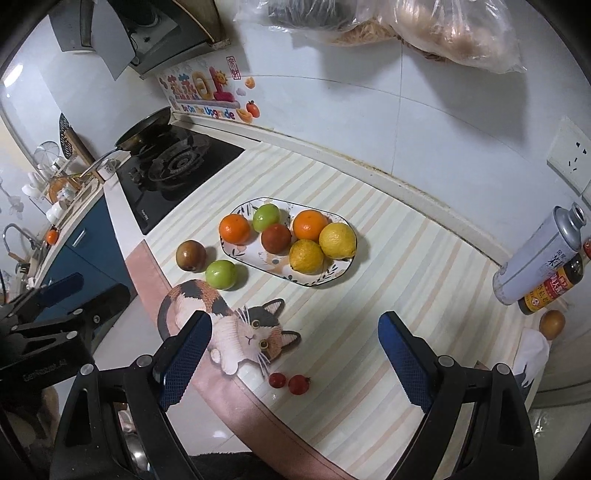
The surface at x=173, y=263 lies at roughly 19.1 inches from the camera.
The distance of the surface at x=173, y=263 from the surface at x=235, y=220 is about 7.8 inches.
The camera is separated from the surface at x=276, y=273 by 15.7 inches.
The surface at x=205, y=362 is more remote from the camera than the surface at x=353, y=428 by 3.6 inches.
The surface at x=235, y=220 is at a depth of 17.1 inches.
